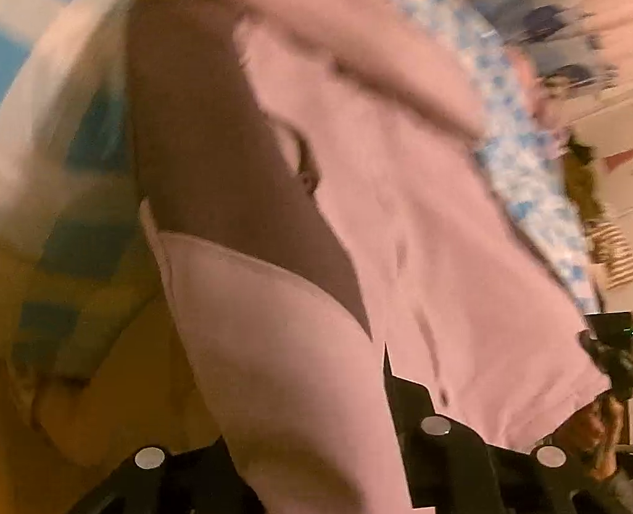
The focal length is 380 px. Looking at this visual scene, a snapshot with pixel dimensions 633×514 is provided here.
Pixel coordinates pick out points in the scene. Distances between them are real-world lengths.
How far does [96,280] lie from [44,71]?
141 millimetres

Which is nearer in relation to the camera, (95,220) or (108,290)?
(95,220)

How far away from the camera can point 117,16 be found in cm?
20.3

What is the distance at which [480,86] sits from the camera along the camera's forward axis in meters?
0.96

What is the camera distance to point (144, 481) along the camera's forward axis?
2.56 inches

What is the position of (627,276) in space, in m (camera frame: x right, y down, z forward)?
(1.419, 0.090, 1.312)

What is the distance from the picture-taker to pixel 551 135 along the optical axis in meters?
1.24

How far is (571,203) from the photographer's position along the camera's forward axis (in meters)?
1.25

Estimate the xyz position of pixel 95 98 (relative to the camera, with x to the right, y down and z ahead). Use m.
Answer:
(-0.134, -0.094, 0.186)

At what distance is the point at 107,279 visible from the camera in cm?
23.6

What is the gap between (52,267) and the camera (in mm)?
198

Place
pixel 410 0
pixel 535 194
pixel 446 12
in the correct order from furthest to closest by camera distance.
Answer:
pixel 535 194, pixel 446 12, pixel 410 0

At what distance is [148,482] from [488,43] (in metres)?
1.29

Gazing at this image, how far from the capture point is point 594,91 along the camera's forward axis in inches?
55.33

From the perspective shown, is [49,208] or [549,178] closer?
[49,208]

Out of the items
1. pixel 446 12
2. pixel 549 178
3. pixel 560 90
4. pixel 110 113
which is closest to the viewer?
pixel 110 113

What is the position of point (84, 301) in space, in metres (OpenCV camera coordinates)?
(-0.171, 0.032, 0.241)

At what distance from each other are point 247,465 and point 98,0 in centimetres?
29.1

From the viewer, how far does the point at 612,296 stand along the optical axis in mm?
1354

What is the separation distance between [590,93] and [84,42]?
209.0cm

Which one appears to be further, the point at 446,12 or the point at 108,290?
the point at 446,12

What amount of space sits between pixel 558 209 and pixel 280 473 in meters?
1.32

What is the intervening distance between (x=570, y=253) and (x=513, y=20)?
88.6cm
